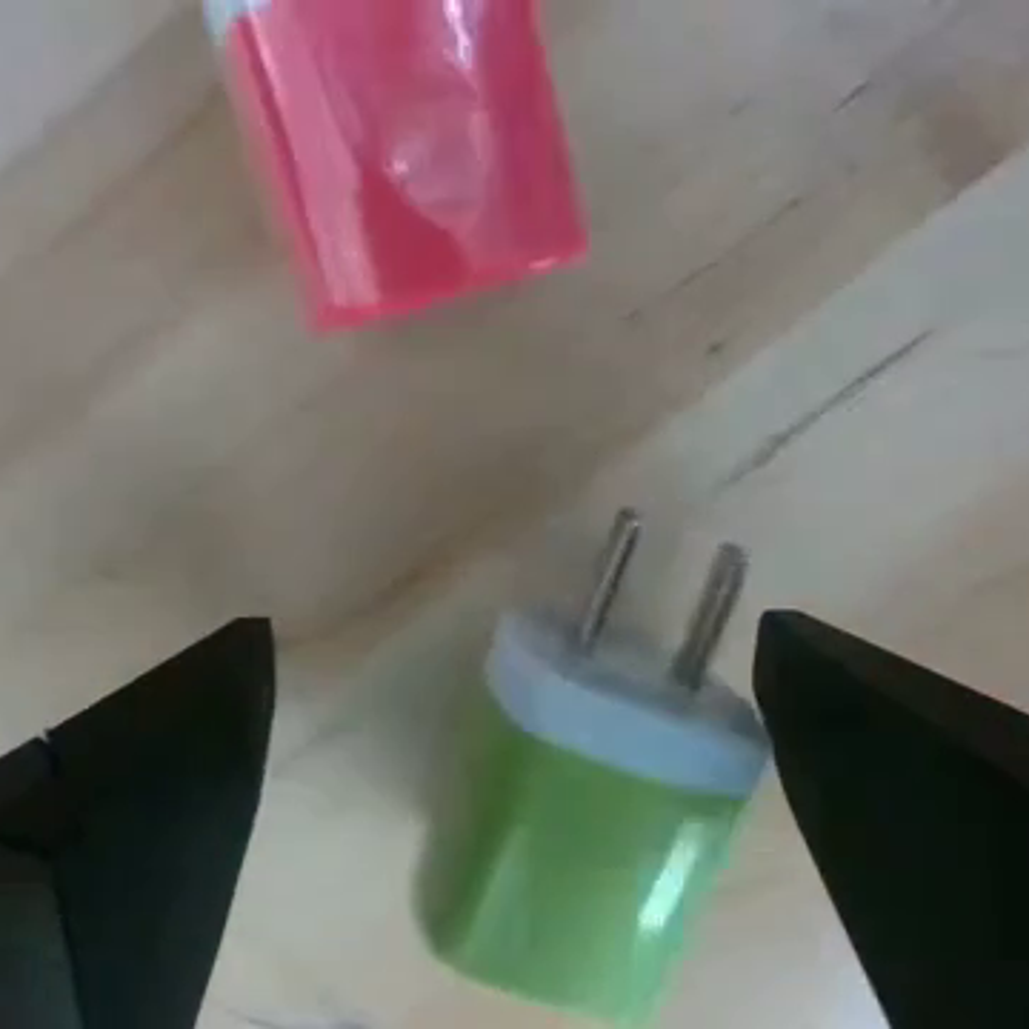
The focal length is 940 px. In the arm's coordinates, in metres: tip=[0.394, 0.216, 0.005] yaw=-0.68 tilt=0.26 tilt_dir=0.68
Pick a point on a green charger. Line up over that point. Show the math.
Green charger: at (595, 816)
Going straight down, the gripper lands at: (539, 663)
Offset right in the picture ≈ 0.004 m
Offset up in the picture ≈ -0.012 m
Picture right, in the arm's axes = (cos(yaw), sin(yaw)) = (cos(-0.68), sin(-0.68)) = (0.778, -0.629)
Picture up, in the arm's axes = (-sin(yaw), cos(yaw)) = (0.629, 0.778)
Move = offset right × picture right + offset up × picture up = 0.004 × (0.778, -0.629) + (-0.012) × (0.629, 0.778) = (-0.004, -0.012) m
New position = tip + move = (0.394, 0.216) + (-0.004, -0.012) = (0.390, 0.204) m
Length of the move = √((-0.004)² + (-0.012)²) = 0.013 m
Lined up before the move (within 0.02 m)? 0.013 < 0.02, so yes
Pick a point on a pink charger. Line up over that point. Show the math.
Pink charger: at (395, 158)
Going straight down, the gripper lands at: (539, 663)
Offset right in the picture ≈ -0.017 m
Offset up in the picture ≈ 0.052 m
Picture right, in the arm's axes = (cos(yaw), sin(yaw)) = (cos(-0.68), sin(-0.68)) = (0.778, -0.629)
Picture up, in the arm's axes = (-sin(yaw), cos(yaw)) = (0.629, 0.778)
Move = offset right × picture right + offset up × picture up = -0.017 × (0.778, -0.629) + 0.052 × (0.629, 0.778) = (0.019, 0.051) m
New position = tip + move = (0.394, 0.216) + (0.019, 0.051) = (0.413, 0.267) m
Length of the move = √(0.019² + 0.051²) = 0.054 m
Lined up before the move (within 0.02 m)? 0.054 ≥ 0.02, so no
